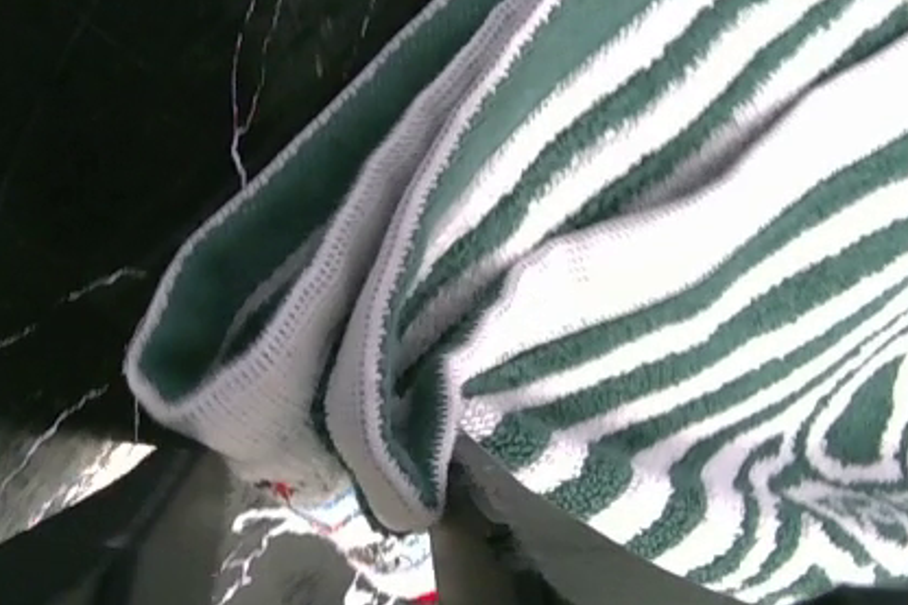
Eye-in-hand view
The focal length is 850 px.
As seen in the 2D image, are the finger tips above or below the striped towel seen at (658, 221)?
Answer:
below
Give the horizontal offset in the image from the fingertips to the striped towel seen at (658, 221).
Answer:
right: 59 mm
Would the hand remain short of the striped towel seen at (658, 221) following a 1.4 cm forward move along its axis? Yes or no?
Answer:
yes
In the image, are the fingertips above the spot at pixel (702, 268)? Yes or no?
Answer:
no
